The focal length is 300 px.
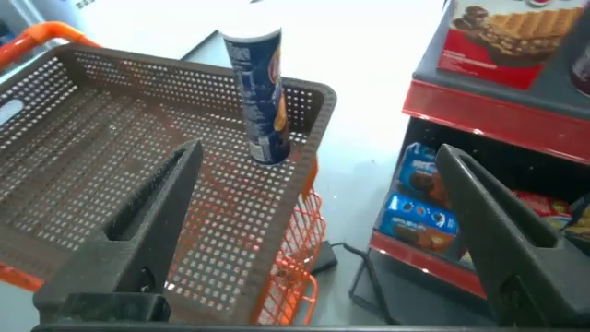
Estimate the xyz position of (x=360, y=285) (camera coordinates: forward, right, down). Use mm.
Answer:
(1081, 237, 415)

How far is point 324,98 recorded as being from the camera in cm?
43.3

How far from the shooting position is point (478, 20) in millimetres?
301

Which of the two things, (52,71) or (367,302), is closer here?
(52,71)

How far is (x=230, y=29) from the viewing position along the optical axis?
297 mm

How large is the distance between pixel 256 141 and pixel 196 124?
0.548 feet

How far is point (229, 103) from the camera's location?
20.24 inches

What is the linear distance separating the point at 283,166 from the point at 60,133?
0.406 metres

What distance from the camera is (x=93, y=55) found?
21.34 inches

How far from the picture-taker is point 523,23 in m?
0.284

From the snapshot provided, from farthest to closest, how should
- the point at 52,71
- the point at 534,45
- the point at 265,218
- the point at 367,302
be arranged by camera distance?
the point at 367,302, the point at 52,71, the point at 265,218, the point at 534,45

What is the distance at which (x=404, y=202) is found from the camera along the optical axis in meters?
0.625

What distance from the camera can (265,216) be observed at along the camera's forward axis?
1.336ft

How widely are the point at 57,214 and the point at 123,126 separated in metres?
0.174

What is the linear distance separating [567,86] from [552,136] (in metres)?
0.062

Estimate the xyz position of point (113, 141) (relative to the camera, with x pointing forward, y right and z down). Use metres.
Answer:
(0.507, -0.306, -0.048)

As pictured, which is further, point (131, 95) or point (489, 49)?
point (131, 95)

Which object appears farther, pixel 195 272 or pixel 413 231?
pixel 413 231

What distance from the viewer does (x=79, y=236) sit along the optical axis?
0.408 metres

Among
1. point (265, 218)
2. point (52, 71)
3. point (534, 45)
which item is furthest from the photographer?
point (52, 71)

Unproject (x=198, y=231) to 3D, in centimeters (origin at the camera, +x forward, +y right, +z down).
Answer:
(39.8, -12.7, 8.2)

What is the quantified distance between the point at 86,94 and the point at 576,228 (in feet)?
3.407

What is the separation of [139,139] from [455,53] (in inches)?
18.90
